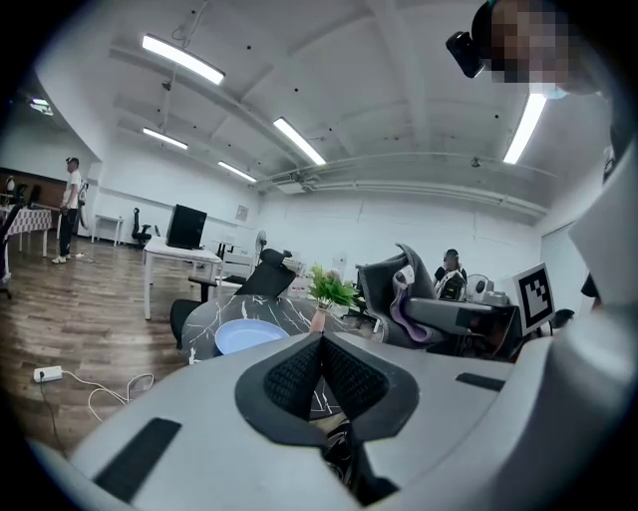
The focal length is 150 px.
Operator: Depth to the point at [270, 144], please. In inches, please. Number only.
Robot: 124
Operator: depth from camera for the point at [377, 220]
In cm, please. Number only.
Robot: 313
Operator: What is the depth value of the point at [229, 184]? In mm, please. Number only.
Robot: 4542
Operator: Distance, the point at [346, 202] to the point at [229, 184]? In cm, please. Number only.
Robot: 412
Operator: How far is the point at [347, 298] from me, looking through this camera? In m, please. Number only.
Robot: 0.56
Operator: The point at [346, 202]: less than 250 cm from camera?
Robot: No
